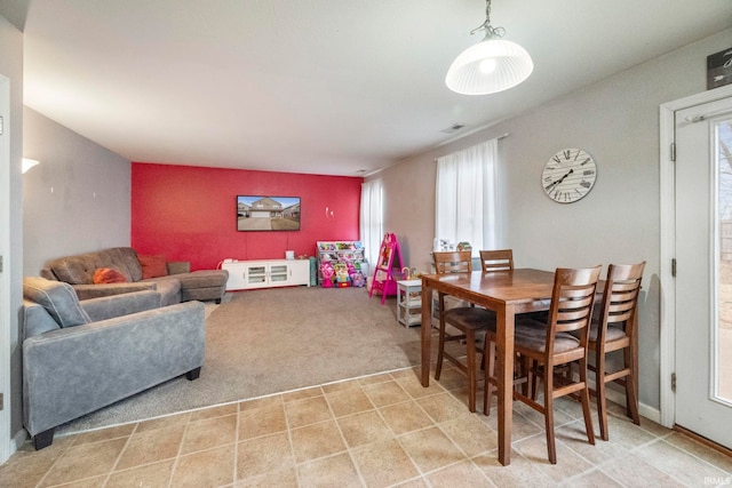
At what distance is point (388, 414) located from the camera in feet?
6.40

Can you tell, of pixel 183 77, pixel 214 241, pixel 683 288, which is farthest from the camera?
pixel 214 241

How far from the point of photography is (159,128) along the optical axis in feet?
11.2

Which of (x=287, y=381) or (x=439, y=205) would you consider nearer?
(x=287, y=381)

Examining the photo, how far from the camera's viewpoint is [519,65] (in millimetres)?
1354

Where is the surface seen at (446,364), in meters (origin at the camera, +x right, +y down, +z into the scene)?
(0.72, 1.08, 2.65)

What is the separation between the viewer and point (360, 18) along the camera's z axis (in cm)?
162

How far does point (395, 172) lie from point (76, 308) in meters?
4.52

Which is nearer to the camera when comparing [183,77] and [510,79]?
[510,79]

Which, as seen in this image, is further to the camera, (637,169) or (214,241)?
(214,241)

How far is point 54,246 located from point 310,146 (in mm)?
3131

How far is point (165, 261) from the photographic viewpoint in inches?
193

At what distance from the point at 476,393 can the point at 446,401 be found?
216mm

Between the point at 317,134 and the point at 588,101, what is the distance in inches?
106

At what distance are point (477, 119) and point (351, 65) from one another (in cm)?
163

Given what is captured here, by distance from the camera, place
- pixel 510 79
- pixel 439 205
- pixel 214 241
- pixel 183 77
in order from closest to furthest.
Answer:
pixel 510 79 < pixel 183 77 < pixel 439 205 < pixel 214 241

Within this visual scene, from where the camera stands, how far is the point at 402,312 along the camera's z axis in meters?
3.86

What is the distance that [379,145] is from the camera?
416cm

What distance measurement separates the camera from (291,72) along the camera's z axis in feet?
7.18

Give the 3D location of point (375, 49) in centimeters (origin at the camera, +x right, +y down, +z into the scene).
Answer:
(6, -125, 189)

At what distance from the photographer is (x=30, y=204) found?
287 cm

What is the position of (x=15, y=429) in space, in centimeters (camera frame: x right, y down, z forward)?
(-192, 101, 162)

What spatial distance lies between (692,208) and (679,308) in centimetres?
61
